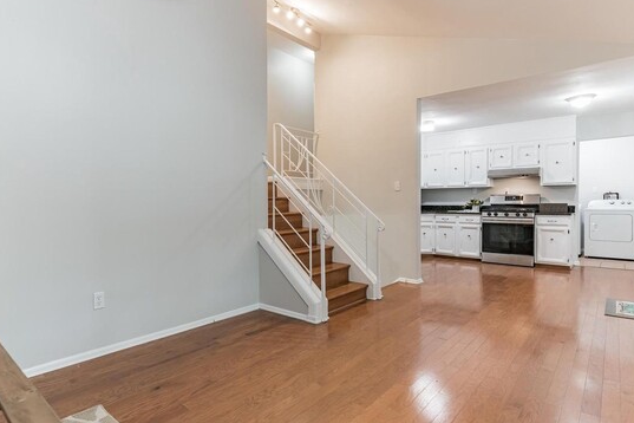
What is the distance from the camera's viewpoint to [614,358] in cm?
275

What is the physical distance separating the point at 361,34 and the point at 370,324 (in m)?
3.98

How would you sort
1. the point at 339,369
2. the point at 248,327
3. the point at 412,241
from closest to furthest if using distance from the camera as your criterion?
the point at 339,369
the point at 248,327
the point at 412,241

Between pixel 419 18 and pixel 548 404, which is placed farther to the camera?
pixel 419 18

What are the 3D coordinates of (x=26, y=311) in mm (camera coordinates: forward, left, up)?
(2284, 1846, -633)

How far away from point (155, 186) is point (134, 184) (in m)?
0.18

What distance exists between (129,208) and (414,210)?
11.4ft

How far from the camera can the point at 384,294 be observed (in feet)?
14.7

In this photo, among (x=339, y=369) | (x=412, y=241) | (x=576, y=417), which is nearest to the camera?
(x=576, y=417)

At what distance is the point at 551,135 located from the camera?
6.47 metres

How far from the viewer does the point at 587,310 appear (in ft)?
12.8

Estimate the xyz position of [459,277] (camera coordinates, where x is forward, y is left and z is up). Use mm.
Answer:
(5555, -2050, -946)

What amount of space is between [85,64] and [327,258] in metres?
3.01

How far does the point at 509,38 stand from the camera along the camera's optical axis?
4251 millimetres

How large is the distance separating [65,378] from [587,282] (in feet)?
19.2

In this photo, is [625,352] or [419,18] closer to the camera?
[625,352]

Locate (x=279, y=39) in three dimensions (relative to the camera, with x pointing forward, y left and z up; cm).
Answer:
(589, 61, 273)

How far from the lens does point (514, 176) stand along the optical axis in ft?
23.2

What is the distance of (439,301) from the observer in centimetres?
420

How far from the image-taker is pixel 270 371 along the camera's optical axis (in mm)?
2459

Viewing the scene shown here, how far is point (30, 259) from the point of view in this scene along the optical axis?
2.30 metres

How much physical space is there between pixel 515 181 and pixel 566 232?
1383mm

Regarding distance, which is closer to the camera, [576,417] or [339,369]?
[576,417]
